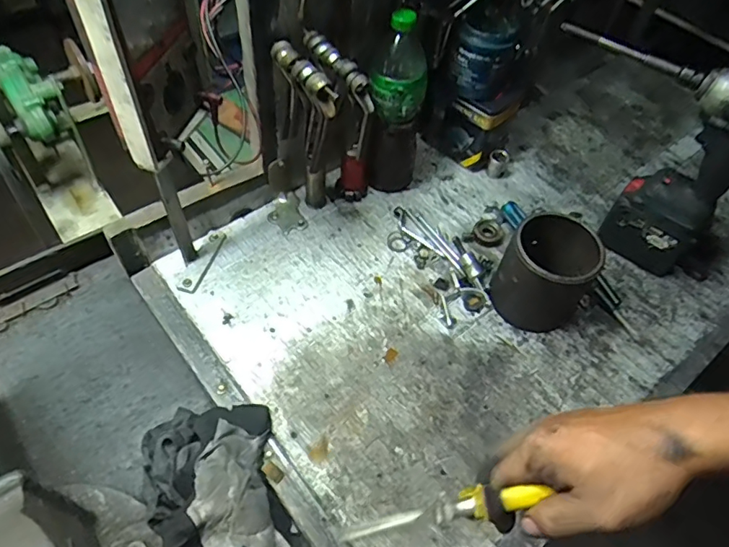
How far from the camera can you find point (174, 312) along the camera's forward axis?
0.69m

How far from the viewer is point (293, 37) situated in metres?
0.60

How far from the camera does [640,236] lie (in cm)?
74.7

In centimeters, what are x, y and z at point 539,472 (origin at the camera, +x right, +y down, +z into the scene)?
(11.9, 13.5, 35.2)

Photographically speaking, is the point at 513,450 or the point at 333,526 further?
the point at 333,526

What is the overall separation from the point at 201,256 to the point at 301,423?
284 millimetres

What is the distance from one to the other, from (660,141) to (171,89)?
34.66 inches

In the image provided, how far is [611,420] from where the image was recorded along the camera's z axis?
0.35 meters

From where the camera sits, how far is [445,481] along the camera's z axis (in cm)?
58.5

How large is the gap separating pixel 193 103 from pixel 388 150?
0.32 metres

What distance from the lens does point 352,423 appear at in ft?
2.03

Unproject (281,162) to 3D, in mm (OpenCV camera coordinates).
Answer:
(-120, -161, 756)

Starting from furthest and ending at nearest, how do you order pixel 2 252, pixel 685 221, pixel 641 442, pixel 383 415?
pixel 2 252 > pixel 685 221 > pixel 383 415 > pixel 641 442

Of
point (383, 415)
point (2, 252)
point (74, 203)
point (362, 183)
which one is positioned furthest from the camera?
point (2, 252)

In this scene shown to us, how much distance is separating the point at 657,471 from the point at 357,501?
0.34m

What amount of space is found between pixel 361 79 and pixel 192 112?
183 mm

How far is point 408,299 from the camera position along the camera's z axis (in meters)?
0.72

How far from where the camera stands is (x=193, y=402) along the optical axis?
0.65 meters

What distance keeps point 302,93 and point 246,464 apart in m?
0.42

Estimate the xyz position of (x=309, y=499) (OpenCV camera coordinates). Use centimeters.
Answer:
(-6.0, 24.7, 56.9)

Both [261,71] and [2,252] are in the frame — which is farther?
[2,252]

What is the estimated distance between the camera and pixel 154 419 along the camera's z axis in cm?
63.5

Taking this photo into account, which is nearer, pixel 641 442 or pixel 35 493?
pixel 641 442
